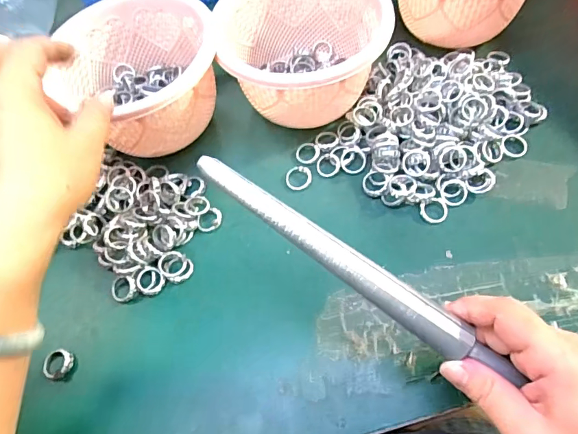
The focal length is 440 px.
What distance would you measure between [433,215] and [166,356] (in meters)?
0.233

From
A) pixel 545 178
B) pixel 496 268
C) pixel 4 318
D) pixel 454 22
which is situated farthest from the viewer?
pixel 454 22

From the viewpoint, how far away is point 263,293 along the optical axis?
335 mm

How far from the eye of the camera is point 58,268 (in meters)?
0.355

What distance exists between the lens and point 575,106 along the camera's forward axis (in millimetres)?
403

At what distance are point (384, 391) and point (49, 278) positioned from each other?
267 mm

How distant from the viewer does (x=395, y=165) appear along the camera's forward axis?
1.219ft

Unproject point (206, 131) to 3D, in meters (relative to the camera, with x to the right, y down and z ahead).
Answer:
(-0.080, -0.083, 0.426)

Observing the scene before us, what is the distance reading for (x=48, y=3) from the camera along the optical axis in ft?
1.706

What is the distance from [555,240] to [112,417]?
0.350 metres

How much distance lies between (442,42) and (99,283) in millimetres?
386

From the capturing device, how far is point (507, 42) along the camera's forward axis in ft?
1.458

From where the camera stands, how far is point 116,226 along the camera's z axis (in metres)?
0.356

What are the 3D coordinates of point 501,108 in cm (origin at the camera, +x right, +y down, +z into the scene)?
(18.5, -9.4, 38.3)

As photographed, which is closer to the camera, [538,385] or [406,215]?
[538,385]

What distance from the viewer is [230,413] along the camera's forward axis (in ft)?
0.967

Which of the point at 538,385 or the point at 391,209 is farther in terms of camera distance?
the point at 391,209

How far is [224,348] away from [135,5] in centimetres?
31.5

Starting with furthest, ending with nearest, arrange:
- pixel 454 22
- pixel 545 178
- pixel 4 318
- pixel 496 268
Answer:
1. pixel 454 22
2. pixel 545 178
3. pixel 496 268
4. pixel 4 318

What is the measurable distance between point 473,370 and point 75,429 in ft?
0.855

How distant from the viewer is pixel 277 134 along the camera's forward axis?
417mm

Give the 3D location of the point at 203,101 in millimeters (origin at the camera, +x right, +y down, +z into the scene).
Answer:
(-73, -100, 380)

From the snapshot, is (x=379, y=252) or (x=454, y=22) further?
(x=454, y=22)
